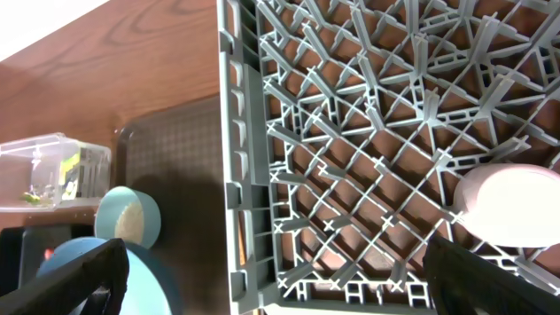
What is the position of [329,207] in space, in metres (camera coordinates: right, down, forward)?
(0.060, 0.060, 0.351)

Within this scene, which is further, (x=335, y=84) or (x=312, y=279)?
(x=335, y=84)

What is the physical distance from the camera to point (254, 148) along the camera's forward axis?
37.1 cm

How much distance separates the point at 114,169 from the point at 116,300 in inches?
21.22

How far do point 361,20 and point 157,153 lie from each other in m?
0.390

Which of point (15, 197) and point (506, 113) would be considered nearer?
point (506, 113)

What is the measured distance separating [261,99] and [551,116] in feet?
1.044

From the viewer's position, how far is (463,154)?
30.1cm

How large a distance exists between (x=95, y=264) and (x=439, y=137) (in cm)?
33.0

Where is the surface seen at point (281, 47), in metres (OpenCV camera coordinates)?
(0.002, -0.159, 0.414)

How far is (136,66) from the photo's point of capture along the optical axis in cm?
56.9

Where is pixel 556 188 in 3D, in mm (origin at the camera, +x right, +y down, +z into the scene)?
(188, 21, 195)

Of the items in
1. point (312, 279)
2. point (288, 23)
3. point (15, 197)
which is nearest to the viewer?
point (312, 279)

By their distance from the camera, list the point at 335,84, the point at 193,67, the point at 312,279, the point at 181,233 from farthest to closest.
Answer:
the point at 193,67, the point at 181,233, the point at 335,84, the point at 312,279

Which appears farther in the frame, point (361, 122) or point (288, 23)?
point (288, 23)

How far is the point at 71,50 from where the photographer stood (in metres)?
0.685

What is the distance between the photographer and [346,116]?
357 millimetres

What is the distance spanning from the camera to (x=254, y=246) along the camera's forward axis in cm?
34.1

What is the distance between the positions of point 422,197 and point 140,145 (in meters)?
0.471

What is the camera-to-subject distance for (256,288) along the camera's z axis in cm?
32.6

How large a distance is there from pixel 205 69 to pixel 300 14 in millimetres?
187

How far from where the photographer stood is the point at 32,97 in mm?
736

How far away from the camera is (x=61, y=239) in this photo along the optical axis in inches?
23.37
